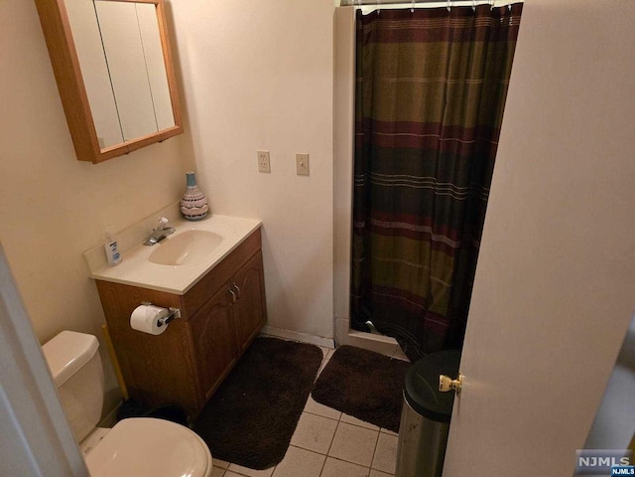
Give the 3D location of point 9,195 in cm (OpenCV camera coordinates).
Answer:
(-104, -15, 137)

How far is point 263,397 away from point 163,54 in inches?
68.2

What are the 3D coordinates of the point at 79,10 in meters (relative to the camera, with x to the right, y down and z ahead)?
(-0.85, -0.81, 1.45)

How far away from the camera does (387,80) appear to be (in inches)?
71.7

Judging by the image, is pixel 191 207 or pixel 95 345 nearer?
pixel 95 345

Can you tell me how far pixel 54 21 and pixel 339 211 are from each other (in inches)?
54.2

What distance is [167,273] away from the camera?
67.5 inches

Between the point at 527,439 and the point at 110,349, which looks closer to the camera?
the point at 527,439

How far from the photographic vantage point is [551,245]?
486 mm

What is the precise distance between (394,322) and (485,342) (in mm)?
1565

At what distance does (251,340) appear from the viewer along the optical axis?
2.38 m

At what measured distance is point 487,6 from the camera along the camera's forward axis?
157 centimetres

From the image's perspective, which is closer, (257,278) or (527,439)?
(527,439)

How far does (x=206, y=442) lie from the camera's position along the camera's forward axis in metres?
1.84

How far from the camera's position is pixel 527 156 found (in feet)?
2.02

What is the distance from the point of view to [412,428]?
145cm

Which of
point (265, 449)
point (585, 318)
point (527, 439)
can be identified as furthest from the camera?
point (265, 449)

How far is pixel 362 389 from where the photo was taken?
83.7 inches

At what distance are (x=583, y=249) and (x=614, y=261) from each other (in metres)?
0.05

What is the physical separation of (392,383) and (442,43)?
5.41ft

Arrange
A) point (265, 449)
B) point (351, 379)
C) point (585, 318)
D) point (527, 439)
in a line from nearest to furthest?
1. point (585, 318)
2. point (527, 439)
3. point (265, 449)
4. point (351, 379)

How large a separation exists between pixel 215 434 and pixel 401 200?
4.67ft

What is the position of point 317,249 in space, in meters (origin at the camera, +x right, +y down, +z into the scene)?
(0.00, 0.06, 2.21)
